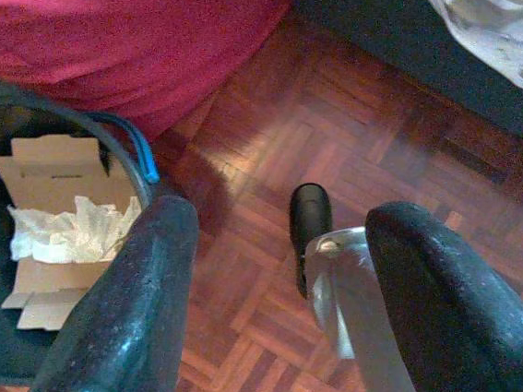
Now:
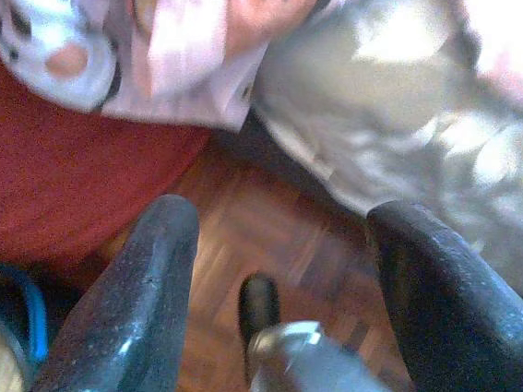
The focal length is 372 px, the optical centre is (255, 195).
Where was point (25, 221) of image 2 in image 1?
[119, 60]
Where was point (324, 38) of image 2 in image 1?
out of view
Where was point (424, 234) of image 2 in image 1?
on the gripper
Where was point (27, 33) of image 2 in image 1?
out of view
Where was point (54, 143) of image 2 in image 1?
out of view
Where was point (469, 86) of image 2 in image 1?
out of view
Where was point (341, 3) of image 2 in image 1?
out of view
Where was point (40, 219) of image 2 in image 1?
[132, 62]
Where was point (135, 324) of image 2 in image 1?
on the gripper
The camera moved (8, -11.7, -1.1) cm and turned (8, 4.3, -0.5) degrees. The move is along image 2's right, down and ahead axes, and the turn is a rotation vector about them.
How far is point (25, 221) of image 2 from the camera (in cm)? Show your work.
Match in image 1: (119, 60)
Lens distortion: small
Without the rotation = (119, 60) rotated by (-8, -4.3, 0.5) degrees = (94, 112)
Parallax in y = 112 - 221 = -109 px
Pixels from centre = 112 - 195 = -83 px
Depth = (focal length * move down - pixels from centre * move ahead) / parallax = (372 * (-11.7) - (-83) * (-1.1)) / (-109) = (-4352.4 - 91.3) / (-109) = -4443.7 / (-109) = 40.8 cm
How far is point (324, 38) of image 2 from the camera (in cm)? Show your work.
Match in image 1: out of view, so can't triangulate
Estimated depth ≈ 27.1 cm
